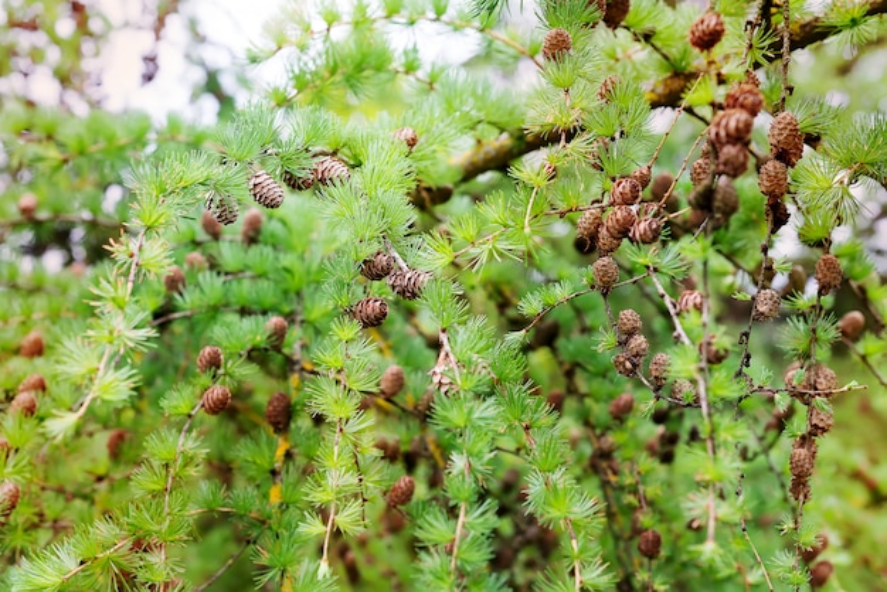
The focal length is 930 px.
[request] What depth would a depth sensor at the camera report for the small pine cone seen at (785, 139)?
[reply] The range from the camera to the small pine cone seen at (785, 139) is 52.8 centimetres.
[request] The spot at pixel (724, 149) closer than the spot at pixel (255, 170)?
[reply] yes
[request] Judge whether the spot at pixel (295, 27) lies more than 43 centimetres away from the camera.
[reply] yes
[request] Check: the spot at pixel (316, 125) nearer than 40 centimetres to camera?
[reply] no
